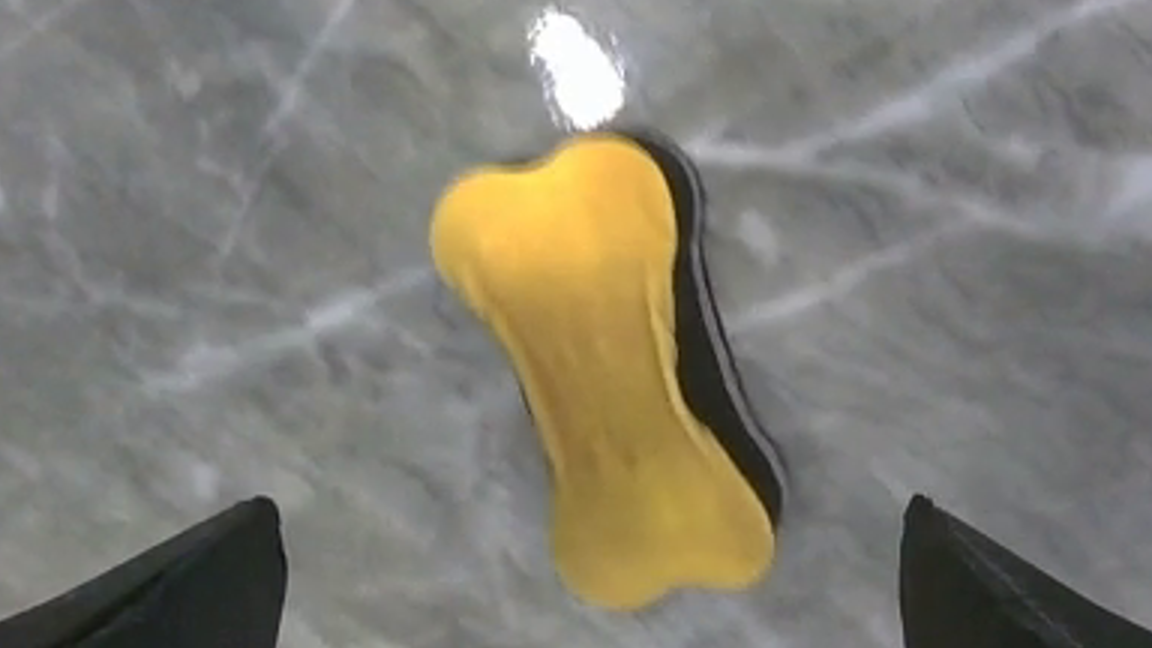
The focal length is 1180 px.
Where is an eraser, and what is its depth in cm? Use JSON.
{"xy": [598, 367], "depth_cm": 17.8}
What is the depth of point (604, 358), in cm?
17.7
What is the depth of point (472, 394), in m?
0.207
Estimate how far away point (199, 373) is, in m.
0.219
